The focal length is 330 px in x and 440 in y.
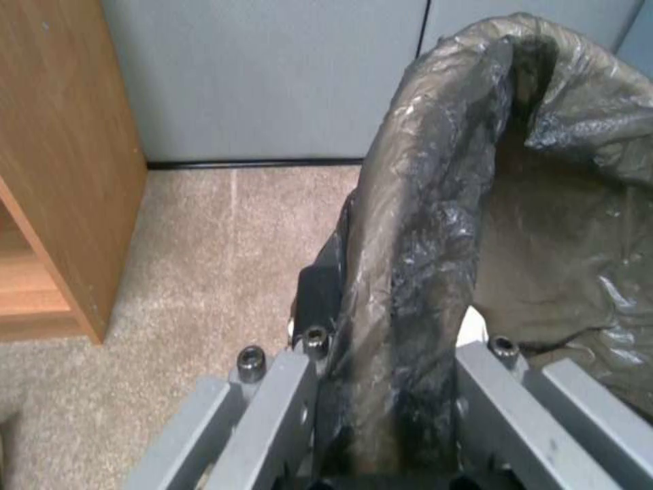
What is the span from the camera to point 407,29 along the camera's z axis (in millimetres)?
614

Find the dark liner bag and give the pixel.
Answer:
(415, 224)

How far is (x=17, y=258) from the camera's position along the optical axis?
0.508 meters

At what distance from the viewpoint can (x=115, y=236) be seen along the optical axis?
57.9 cm

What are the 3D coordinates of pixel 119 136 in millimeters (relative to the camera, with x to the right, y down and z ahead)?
(-370, -149, 594)

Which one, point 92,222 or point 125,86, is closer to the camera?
point 92,222

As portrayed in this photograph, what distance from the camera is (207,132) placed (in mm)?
700

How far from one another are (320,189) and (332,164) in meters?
0.068

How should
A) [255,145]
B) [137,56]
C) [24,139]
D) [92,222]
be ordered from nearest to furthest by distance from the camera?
[24,139] → [92,222] → [137,56] → [255,145]

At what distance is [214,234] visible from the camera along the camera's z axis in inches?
26.09

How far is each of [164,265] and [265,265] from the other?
18.2 cm

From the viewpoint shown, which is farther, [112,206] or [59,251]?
[112,206]

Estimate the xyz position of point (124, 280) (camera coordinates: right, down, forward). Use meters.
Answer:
(-0.358, 0.041, 0.591)

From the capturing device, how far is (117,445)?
45.6 centimetres

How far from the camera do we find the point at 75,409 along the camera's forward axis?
474 millimetres

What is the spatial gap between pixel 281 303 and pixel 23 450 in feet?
1.239

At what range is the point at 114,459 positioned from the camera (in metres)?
0.446

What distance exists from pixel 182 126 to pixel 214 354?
0.365 metres
